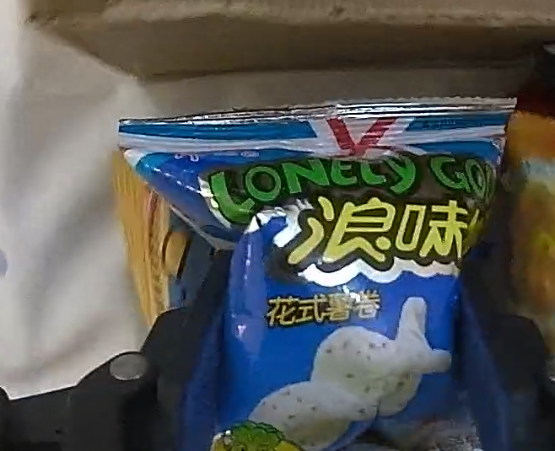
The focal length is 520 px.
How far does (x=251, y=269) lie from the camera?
9.8 centimetres

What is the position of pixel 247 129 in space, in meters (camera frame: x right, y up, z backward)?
(-0.007, 0.020, -0.110)

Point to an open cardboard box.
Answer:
(425, 38)

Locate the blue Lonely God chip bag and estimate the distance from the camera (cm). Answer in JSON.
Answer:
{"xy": [342, 265], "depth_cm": 9.8}

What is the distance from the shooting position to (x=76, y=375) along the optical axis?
0.172 m

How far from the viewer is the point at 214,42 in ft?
0.393

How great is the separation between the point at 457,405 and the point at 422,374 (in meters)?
0.012

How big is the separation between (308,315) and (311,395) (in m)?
0.016

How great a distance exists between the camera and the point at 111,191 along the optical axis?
0.177 m

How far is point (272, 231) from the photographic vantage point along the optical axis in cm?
9.9

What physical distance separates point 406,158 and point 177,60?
7.5cm

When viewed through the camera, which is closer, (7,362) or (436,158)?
(436,158)

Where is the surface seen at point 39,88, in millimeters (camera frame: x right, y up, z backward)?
(-90, 47, -175)

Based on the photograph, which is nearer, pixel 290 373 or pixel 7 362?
pixel 290 373

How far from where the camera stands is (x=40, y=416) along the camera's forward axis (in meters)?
0.079

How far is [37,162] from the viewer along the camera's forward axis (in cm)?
17.4

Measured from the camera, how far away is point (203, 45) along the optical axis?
123mm

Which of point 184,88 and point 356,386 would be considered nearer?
point 356,386

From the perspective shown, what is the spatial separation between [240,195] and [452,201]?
0.043 meters
